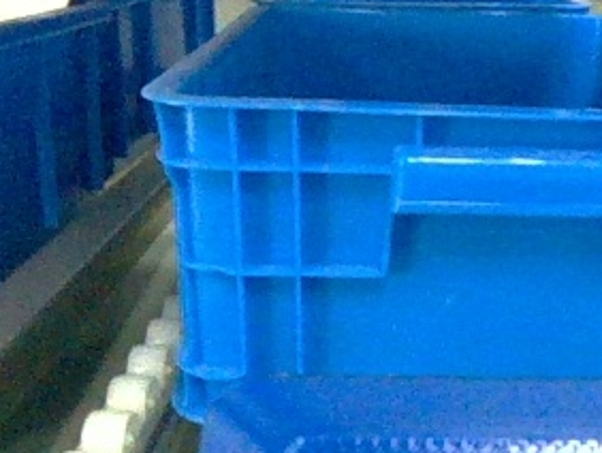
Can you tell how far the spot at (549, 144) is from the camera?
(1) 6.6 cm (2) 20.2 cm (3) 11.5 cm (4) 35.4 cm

(4)

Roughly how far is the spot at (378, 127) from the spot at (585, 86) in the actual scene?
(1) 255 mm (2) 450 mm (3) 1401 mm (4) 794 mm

(2)

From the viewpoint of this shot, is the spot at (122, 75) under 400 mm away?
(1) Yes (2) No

(2)

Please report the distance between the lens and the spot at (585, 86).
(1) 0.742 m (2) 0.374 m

(1)

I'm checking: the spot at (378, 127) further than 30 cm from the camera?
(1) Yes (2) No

(1)

